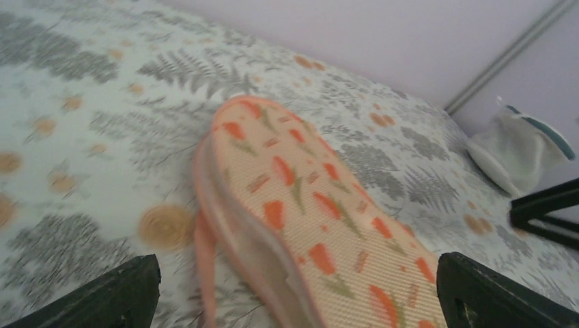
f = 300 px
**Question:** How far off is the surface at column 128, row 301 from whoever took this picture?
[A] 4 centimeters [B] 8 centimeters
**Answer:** B

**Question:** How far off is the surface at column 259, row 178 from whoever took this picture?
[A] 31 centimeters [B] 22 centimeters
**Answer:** B

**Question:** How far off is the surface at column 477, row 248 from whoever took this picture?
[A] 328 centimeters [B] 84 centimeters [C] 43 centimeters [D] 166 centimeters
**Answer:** C

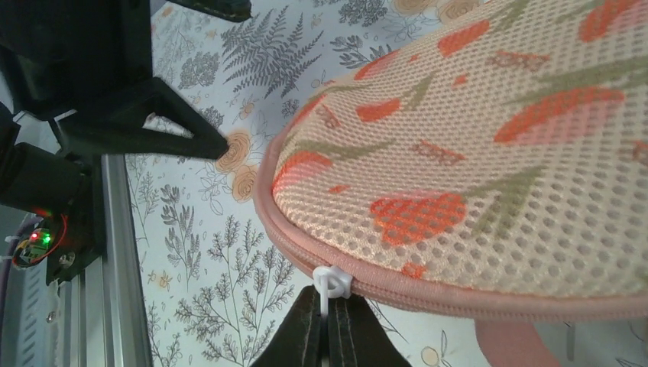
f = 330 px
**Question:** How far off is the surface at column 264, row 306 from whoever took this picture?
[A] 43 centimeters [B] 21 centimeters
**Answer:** B

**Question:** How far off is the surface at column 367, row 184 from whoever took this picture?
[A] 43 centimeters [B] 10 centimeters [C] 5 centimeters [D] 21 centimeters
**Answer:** B

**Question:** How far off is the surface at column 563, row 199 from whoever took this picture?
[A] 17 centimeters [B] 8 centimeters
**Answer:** B

